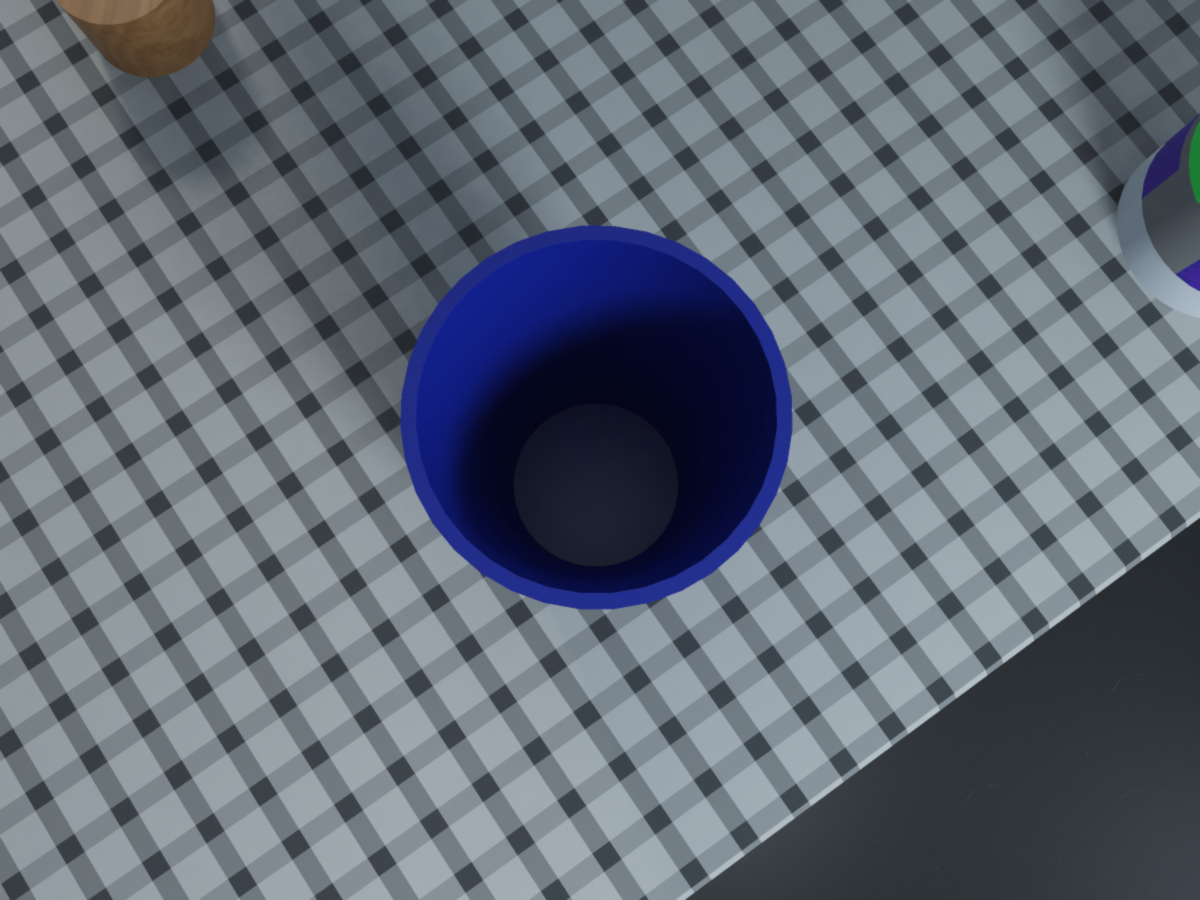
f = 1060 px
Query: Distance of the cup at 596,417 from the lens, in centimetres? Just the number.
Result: 30.4
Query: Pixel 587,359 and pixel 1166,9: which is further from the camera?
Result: pixel 1166,9
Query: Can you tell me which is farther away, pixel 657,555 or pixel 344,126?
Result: pixel 344,126
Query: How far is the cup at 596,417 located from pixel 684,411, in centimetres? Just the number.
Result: 3.9
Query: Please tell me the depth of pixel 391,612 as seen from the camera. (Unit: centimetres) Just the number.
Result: 29.8
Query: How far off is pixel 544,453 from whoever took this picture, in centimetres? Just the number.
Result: 30.2
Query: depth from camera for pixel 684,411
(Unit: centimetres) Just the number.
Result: 27.2
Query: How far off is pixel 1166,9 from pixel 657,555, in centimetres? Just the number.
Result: 24.2
